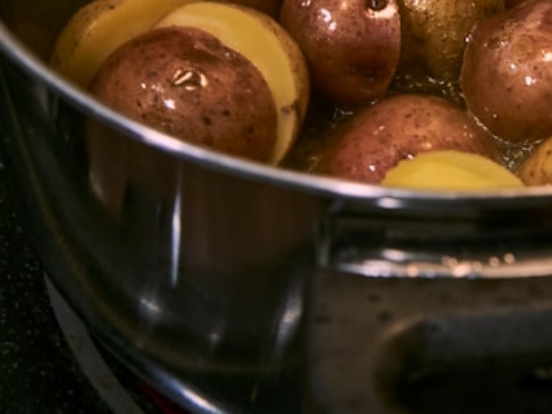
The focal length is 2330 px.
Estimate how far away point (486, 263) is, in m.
0.459
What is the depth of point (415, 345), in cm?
46.6
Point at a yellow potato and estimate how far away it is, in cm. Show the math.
Pixel: (257, 53)
Opposite edges: (206, 0), (305, 115)
Size in pixels = sqrt((305 - 206)^2 + (115 - 0)^2) = 152 px
Real size ≈ 4.0 cm
Depth = focal length * real size / size in pixels = 2330 * 4.0 / 152 = 61.3 cm
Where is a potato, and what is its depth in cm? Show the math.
Pixel: (192, 91)
Opposite edges: (107, 57), (277, 127)
Size in pixels = sqrt((277 - 107)^2 + (127 - 57)^2) = 184 px
Real size ≈ 4.5 cm
Depth = focal length * real size / size in pixels = 2330 * 4.5 / 184 = 57.0 cm
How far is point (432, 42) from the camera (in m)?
0.644
